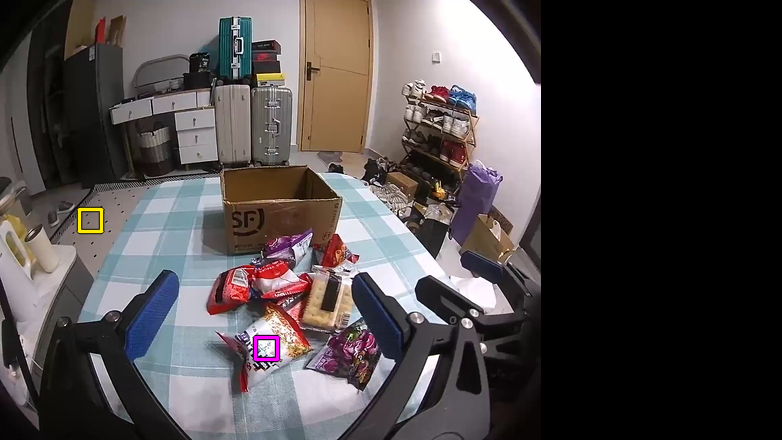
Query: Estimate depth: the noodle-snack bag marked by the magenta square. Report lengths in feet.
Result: 0.6ft
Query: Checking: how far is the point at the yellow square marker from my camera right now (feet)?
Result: 3.8ft
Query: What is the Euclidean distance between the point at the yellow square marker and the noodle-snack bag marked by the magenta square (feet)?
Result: 5.4ft
